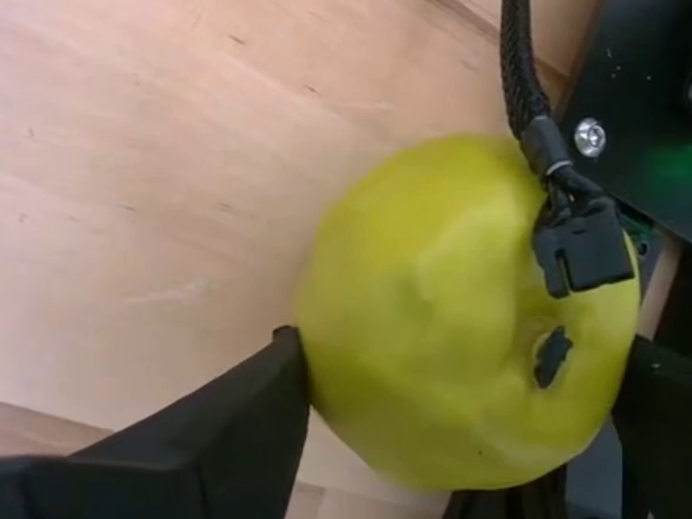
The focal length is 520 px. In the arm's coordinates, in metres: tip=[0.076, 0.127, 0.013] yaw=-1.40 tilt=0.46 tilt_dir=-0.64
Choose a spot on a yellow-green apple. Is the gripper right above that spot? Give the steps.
Yellow-green apple: at (457, 315)
Spot straight below the gripper: (466, 348)
Gap right in the image ≈ -0.015 m
Gap up in the image ≈ 0.012 m
Image right, in the arm's axes = (cos(yaw), sin(yaw)) = (cos(-1.40), sin(-1.40)) = (0.170, -0.985)
Image up, in the arm's axes = (-sin(yaw), cos(yaw)) = (0.985, 0.170)
Move = gap right × image right + gap up × image up = -0.015 × (0.170, -0.985) + 0.012 × (0.985, 0.170) = (0.009, 0.017) m
Goal = tip + move = (0.076, 0.127) + (0.009, 0.017) = (0.085, 0.144) m
Distance to move = √(0.009² + 0.017²) = 0.019 m
Lined up (within 0.02 m)? 0.019 < 0.02, so yes
